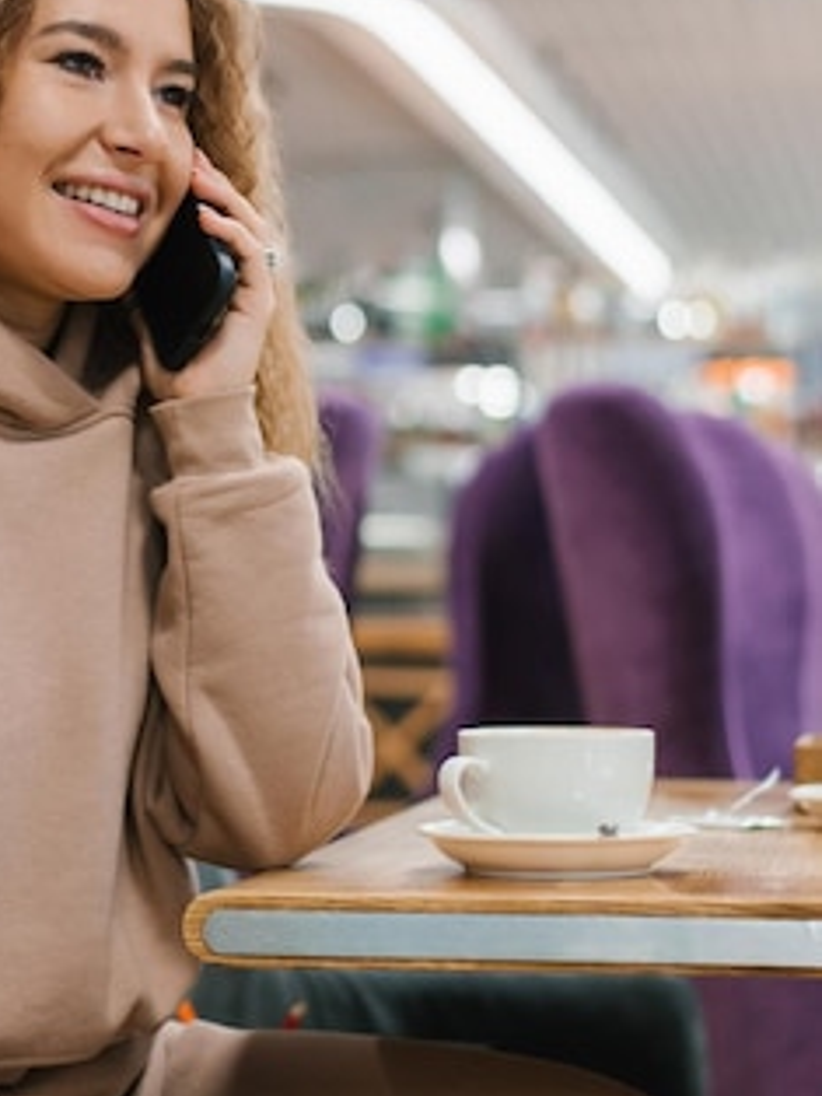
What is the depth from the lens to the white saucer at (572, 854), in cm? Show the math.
Edge pixels: (422, 835), (685, 842)
Physical span parallel to the image plane: about 13.4 cm
Apparent span = sqrt((685 - 422)^2 + (842 - 835)^2) = 263 px
Focal length: about 2820 px
Depth = focal length * physical span / apparent span = 2820 * 13.4 / 263 = 143.7 cm
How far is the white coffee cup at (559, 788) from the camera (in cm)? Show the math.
Edge pixels: (438, 781), (653, 781)
Physical span parallel to the image plane: about 11.4 cm
Apparent span = 653 - 438 = 215 px
Depth = focal length * physical span / apparent span = 2820 * 11.4 / 215 = 149.5 cm
